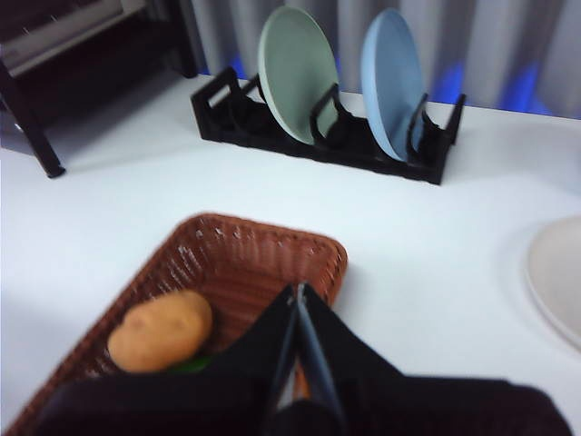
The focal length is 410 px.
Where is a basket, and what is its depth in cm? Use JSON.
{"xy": [246, 263], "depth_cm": 46.6}
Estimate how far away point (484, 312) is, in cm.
41.9
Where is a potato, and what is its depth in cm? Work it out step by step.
Pixel: (162, 330)
Edge pixels: (149, 301), (171, 364)
Size in pixels = √((171 − 149)² + (364 − 301)²) = 67 px
Actual size ≈ 5.9 cm
Distance from the camera = focal length × actual size / size in pixels = 410 × 5.9 / 67 = 36.1 cm
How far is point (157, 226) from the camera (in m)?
0.56
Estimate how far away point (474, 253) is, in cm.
47.8
